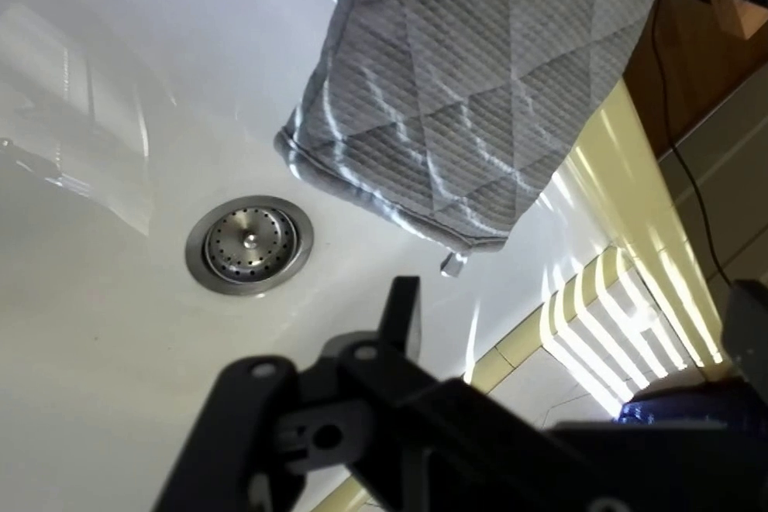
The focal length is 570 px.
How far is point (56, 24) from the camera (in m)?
0.354
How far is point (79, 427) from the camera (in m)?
0.520
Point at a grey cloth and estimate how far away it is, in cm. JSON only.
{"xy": [480, 42], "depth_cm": 23.8}
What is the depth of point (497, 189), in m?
0.289
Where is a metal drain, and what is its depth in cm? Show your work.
Location: (250, 242)
Endpoints: (186, 245), (311, 245)
Size in the image = 311 - 186 = 125 px
True size ≈ 10.8 cm
Distance = focal length · true size / size in the image = 570 · 10.8 / 125 = 49.2 cm
